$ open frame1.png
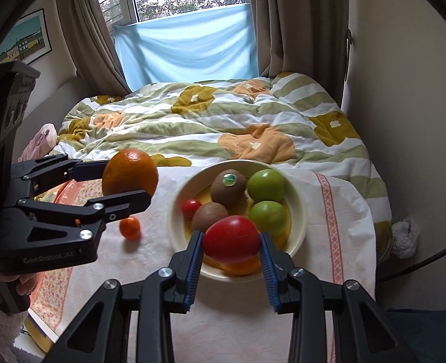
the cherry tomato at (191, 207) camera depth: 10.6 inches
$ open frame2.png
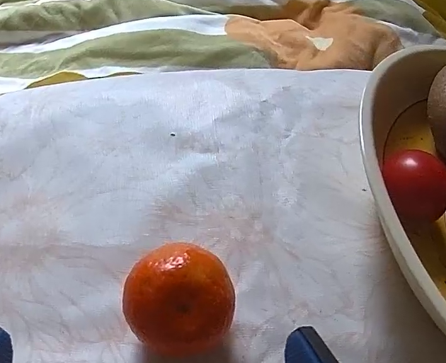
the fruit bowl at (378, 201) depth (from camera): 5.3 inches
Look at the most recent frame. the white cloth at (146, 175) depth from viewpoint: 7.1 inches
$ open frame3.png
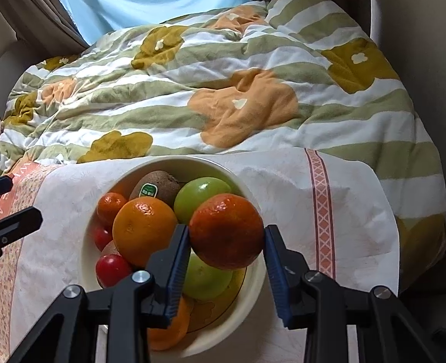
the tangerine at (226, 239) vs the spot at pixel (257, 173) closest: The tangerine at (226, 239)
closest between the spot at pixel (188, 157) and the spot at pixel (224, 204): The spot at pixel (224, 204)
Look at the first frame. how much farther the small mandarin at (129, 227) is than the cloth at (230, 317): 2.9 inches
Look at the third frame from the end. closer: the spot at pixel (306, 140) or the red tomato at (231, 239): The red tomato at (231, 239)
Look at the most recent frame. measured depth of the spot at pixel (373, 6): 27.6 inches
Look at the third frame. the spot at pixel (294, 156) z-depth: 10.3 inches
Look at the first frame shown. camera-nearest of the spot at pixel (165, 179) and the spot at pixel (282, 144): The spot at pixel (165, 179)
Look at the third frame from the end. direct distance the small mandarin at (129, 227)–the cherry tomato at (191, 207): 4.1 inches
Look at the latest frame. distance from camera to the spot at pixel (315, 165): 9.5 inches
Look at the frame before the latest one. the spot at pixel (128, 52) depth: 20.4 inches
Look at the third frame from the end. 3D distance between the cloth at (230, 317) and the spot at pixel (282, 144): 22.2 inches
